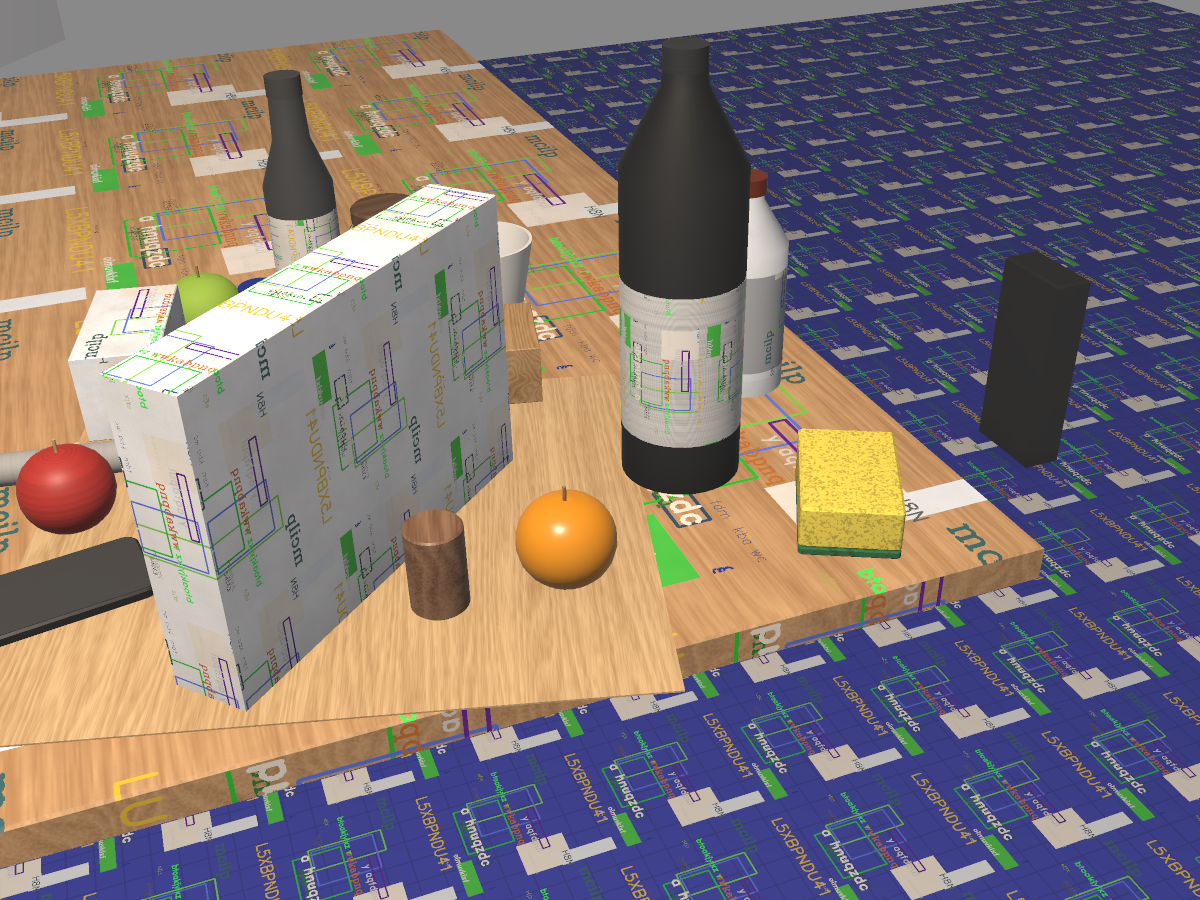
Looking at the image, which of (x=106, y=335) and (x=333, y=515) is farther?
(x=106, y=335)

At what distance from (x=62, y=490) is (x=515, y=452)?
322 mm

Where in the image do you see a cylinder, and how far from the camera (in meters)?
[436, 564], 0.798 meters

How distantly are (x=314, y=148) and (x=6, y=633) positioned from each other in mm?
491

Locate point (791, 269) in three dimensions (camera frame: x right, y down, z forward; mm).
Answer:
(514, -485, 3477)

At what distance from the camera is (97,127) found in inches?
67.73

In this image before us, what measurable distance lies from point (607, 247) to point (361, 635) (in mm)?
637

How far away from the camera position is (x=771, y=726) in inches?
78.82

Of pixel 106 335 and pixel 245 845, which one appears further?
pixel 245 845

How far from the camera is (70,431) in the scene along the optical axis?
103.7 cm

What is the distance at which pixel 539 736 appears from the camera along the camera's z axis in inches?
78.51

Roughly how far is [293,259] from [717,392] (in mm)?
432

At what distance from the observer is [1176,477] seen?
2.574 meters

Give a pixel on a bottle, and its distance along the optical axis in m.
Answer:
[682,282], 0.851 m

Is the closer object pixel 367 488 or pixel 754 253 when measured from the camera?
pixel 367 488

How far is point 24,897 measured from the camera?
5.753 ft

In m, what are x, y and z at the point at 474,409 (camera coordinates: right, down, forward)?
(-0.089, -0.029, 0.913)

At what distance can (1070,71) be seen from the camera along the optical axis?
502.7 cm

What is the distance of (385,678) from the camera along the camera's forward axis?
0.776m
